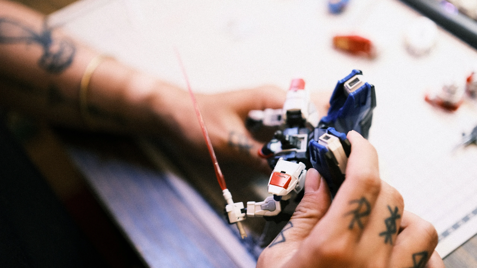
**Question:** What length does the blurred red object on table at (354, 44) have? Reply in plain English.
**Answer:** The estimate for the length of the blurred red object on table at (354, 44) is 33mm.

**Question:** How long is the white and red antenna rod at (210, 146) physically? Reply in plain English.
**Answer:** Measured end to end, the white and red antenna rod at (210, 146) is approximately 139mm.

